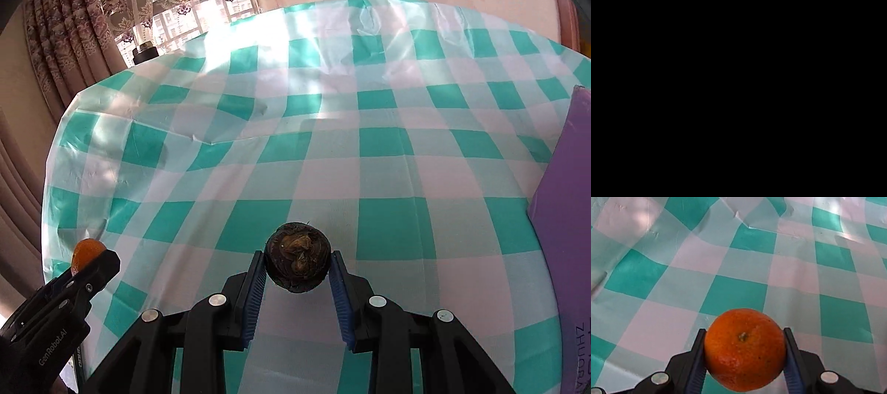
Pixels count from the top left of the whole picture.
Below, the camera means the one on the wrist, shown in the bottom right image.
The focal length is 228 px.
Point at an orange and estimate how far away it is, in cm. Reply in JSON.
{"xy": [745, 349], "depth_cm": 9.2}
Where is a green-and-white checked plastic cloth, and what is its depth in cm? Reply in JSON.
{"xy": [680, 199], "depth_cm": 23.9}
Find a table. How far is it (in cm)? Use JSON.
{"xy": [710, 221], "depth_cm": 28.5}
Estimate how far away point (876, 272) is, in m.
0.28
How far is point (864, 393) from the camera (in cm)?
6.8
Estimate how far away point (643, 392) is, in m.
0.07
